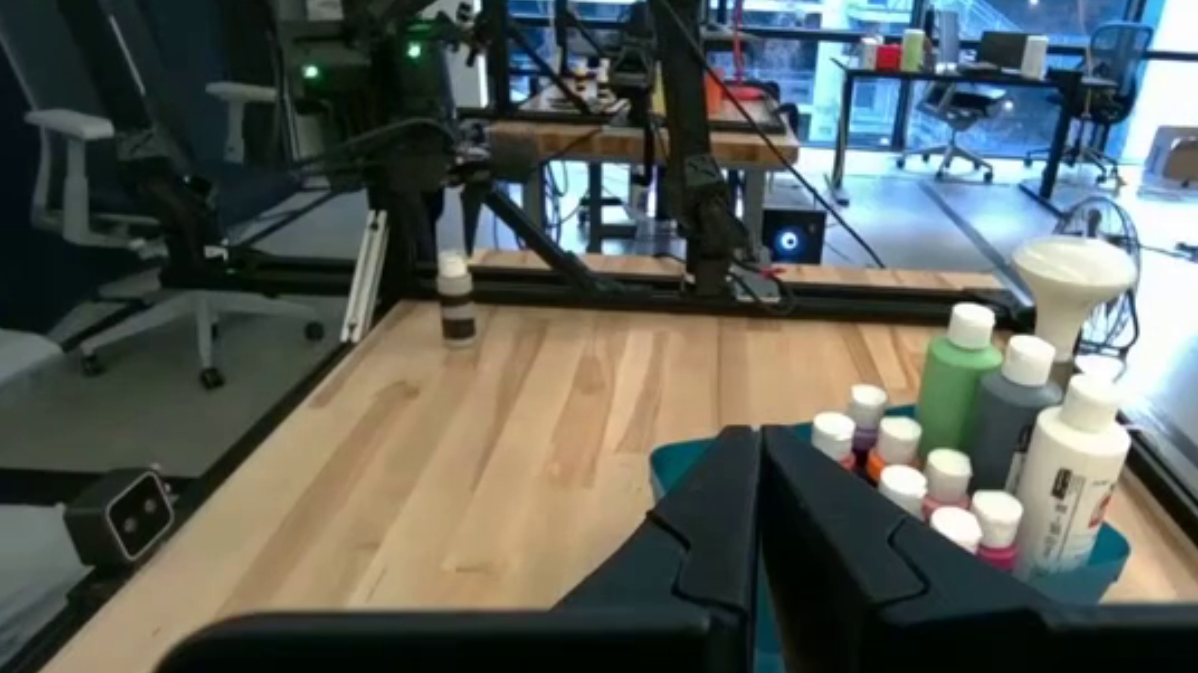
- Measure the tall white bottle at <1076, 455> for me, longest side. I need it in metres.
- 0.116m
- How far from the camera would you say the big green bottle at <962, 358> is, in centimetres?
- 47.7cm
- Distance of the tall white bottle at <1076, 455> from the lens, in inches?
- 15.5in
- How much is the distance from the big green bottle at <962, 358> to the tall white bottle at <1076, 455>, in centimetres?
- 10.3cm
